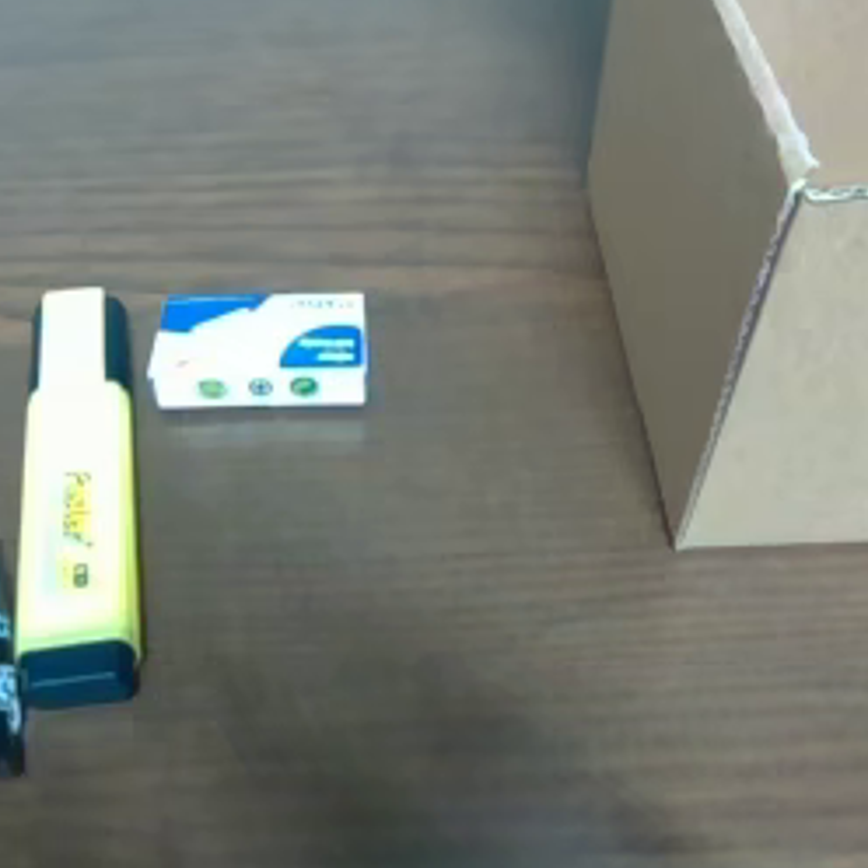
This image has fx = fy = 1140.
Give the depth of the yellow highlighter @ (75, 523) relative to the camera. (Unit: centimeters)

The depth is 25 centimeters.

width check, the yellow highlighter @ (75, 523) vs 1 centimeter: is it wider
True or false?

True

